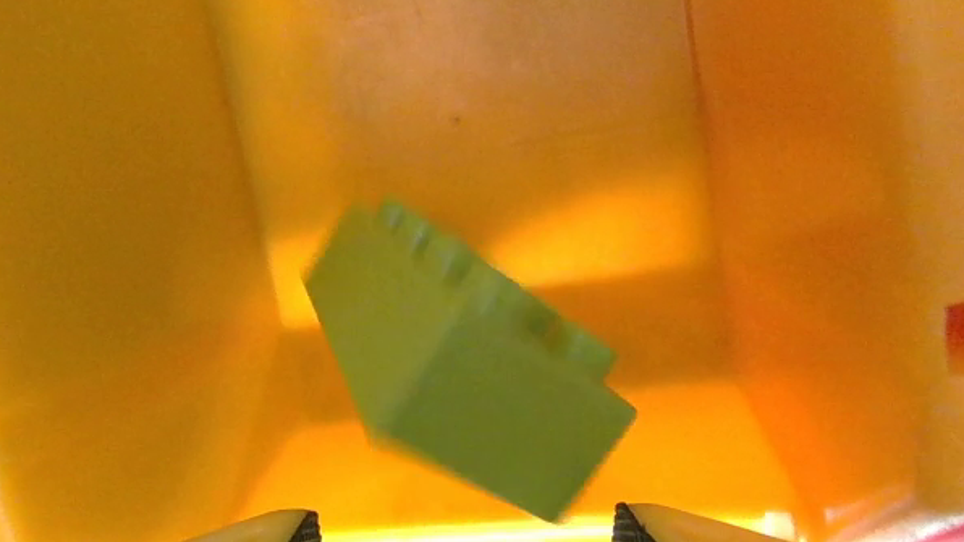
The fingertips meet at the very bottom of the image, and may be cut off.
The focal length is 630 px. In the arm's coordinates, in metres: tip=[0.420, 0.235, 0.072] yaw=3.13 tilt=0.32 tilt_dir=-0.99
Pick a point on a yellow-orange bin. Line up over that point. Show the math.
Yellow-orange bin: pixel (99, 232)
Going straight down, the gripper lands at: (506, 411)
Gap right in the image: about -0.056 m
Gap up in the image: about 0.045 m
Image right, in the arm's axes = (cos(yaw), sin(yaw)) = (cos(3.13), sin(3.13)) = (-1.000, 0.012)
Image up, in the arm's axes = (-sin(yaw), cos(yaw)) = (-0.012, -1.000)
Move = gap right * image right + gap up * image up = -0.056 * (-1.000, 0.012) + 0.045 * (-0.012, -1.000) = (0.055, -0.046) m
Goal = tip + move = (0.420, 0.235) + (0.055, -0.046) = (0.475, 0.189) m
Distance to move = sqrt(0.055^2 + (-0.046)^2) = 0.072 m
Lined up before the move (within 0.02 m)? 0.072 >= 0.02, so no
